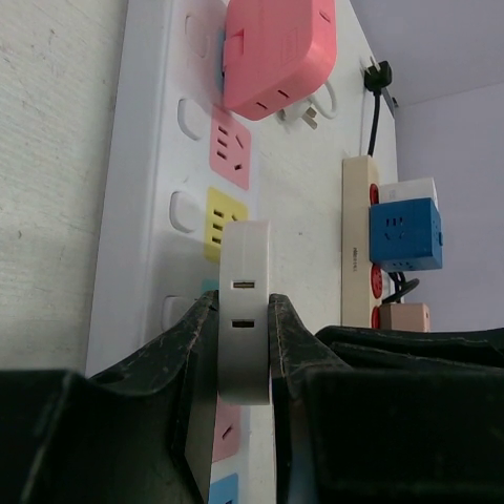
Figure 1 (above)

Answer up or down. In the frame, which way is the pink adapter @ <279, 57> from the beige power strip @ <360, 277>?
up
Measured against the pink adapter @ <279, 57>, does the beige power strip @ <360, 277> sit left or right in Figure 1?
right
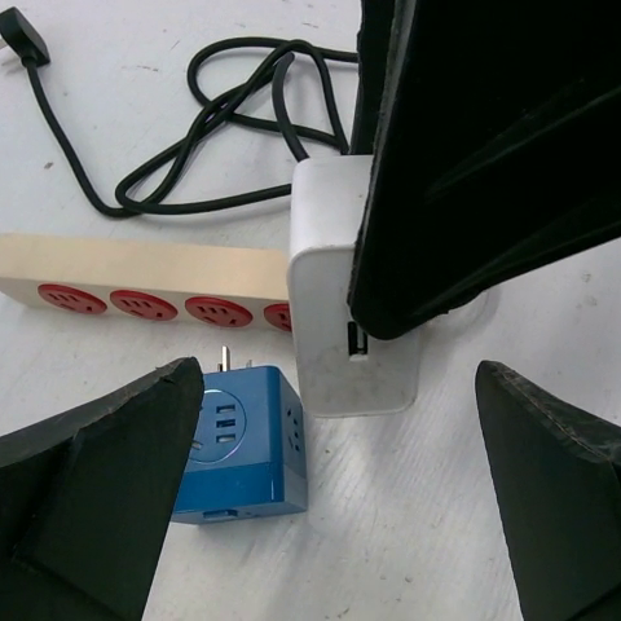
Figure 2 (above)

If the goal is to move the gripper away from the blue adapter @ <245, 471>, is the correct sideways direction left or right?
right
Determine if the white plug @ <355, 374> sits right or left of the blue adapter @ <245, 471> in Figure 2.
right
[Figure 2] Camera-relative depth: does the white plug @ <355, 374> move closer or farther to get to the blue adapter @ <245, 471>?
farther
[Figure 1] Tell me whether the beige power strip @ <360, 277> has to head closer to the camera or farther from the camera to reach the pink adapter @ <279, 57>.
closer
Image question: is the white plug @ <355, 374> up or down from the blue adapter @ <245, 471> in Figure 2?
up
